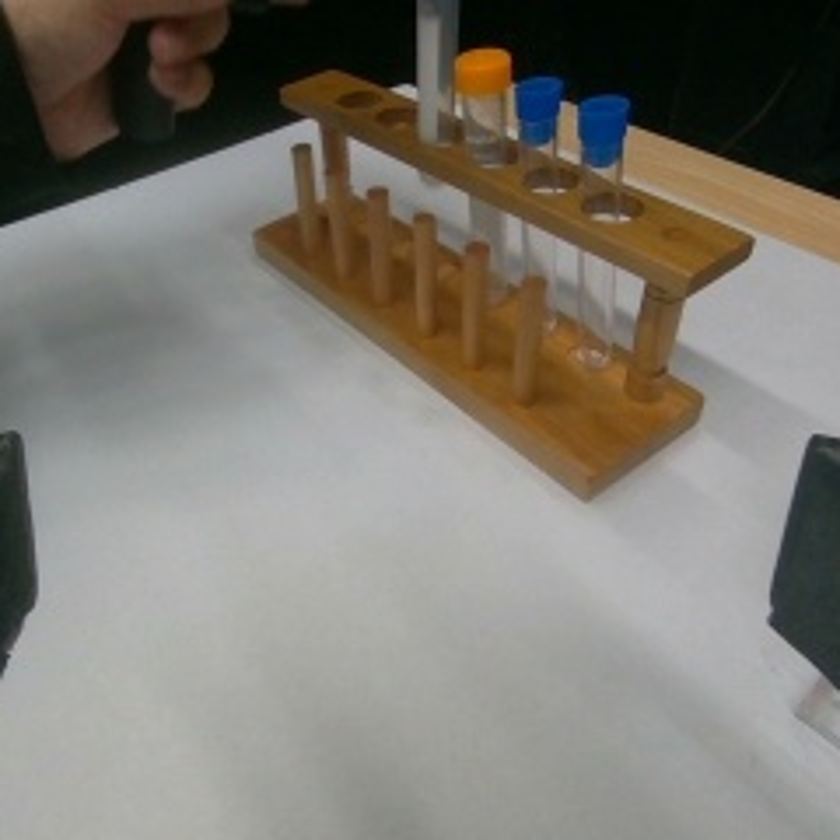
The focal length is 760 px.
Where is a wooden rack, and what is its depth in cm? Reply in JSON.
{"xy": [586, 418], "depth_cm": 29.6}
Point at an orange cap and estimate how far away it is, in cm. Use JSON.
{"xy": [481, 64], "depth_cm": 28.1}
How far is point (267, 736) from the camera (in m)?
0.232
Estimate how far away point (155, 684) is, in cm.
24.8
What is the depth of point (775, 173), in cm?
144.3
